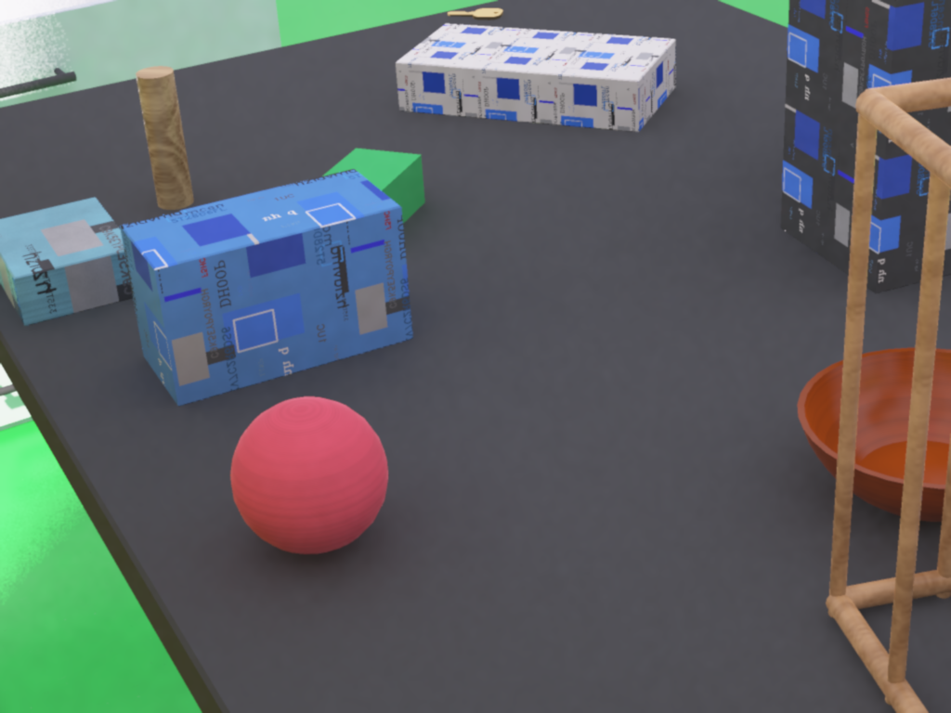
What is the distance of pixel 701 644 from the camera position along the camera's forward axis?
618 mm

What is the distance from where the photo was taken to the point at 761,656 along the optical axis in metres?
0.61

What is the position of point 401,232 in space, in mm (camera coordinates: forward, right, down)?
(819, -38, -64)

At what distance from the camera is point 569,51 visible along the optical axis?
1.13 metres

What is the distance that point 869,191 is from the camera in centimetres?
53.9

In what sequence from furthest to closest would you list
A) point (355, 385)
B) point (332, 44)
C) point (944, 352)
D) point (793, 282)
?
1. point (332, 44)
2. point (793, 282)
3. point (355, 385)
4. point (944, 352)

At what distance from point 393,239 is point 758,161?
32.0 cm

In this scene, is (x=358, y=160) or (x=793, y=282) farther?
(x=358, y=160)

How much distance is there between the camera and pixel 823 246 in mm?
902

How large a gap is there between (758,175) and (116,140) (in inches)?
17.93

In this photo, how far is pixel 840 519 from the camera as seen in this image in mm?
605

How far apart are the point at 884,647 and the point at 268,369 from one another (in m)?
0.35

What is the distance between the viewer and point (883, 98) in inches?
20.34

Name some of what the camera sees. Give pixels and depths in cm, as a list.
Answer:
- cylinder (164, 136): 99.9 cm

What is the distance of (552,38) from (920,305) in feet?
2.29

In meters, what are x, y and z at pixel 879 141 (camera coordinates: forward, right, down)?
(0.826, 0.210, -0.111)

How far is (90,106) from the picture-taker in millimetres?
1205

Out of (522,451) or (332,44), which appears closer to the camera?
(522,451)
